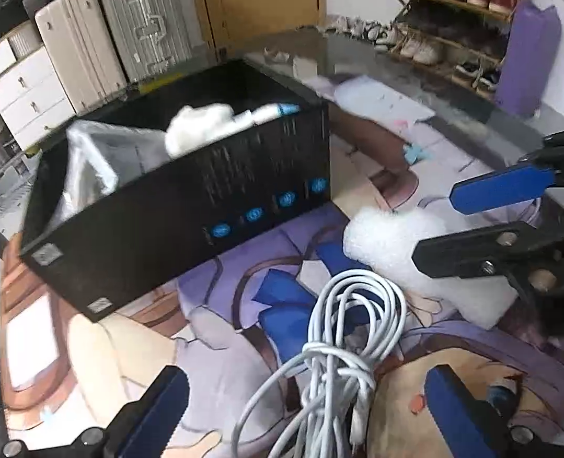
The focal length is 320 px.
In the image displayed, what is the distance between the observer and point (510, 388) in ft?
0.380

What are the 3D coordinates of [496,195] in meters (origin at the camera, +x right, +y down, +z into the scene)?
(0.108, -0.021, 0.138)

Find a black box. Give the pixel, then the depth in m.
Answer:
(185,204), 0.158 m

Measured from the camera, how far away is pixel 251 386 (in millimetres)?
139

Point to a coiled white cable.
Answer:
(326,382)

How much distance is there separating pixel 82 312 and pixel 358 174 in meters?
0.207

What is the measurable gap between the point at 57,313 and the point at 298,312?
17.3 centimetres

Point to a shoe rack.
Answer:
(457, 11)

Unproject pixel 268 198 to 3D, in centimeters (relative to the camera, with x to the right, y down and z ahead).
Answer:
(-0.8, -1.8, 18.4)

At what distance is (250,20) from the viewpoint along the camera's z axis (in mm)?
1913

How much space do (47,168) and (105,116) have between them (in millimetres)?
56

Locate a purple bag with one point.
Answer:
(530, 58)

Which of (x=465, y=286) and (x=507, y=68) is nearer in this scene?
(x=465, y=286)

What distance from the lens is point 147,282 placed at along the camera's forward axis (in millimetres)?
177

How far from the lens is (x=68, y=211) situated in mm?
153

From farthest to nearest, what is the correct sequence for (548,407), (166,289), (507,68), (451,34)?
1. (451,34)
2. (507,68)
3. (166,289)
4. (548,407)

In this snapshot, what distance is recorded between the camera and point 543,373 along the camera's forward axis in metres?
0.115

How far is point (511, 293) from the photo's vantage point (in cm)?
11.5

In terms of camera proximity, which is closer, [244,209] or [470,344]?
[470,344]

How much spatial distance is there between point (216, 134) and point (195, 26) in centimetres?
212.0

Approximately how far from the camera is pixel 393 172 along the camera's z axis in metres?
0.227
